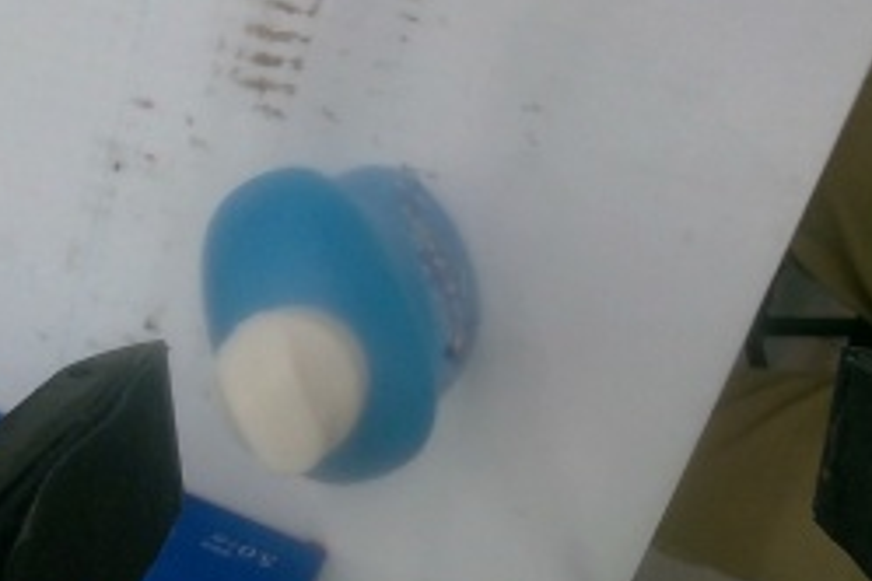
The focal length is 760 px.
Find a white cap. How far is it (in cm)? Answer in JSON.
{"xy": [292, 369], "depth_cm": 15.5}
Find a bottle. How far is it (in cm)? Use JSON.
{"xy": [341, 285], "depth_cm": 17.7}
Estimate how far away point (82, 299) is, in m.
0.370
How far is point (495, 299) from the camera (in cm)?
34.3
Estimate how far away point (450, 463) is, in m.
0.360
